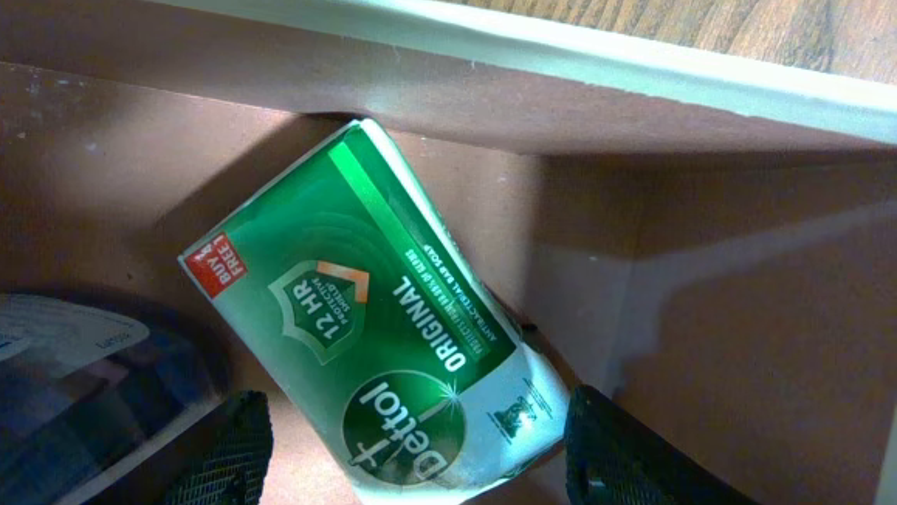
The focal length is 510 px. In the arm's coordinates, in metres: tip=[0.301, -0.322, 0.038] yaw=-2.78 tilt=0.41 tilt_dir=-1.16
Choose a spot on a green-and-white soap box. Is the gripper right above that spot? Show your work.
Green-and-white soap box: pixel (355, 321)
Spot straight below the gripper: (402, 388)
Gap right in the image ≈ -0.010 m
Gap up in the image ≈ 0.015 m
Image right, in the arm's axes = (cos(yaw), sin(yaw)) = (cos(-2.78), sin(-2.78)) = (-0.935, -0.354)
Image up, in the arm's axes = (-sin(yaw), cos(yaw)) = (0.354, -0.935)
Move = gap right × image right + gap up × image up = -0.010 × (-0.935, -0.354) + 0.015 × (0.354, -0.935) = (0.015, -0.010) m
New position = tip + move = (0.301, -0.322) + (0.015, -0.010) = (0.316, -0.332) m
Distance to move = √(0.015² + (-0.010)²) = 0.018 m
Lined up (within 0.02 m)? 0.018 < 0.02, so yes
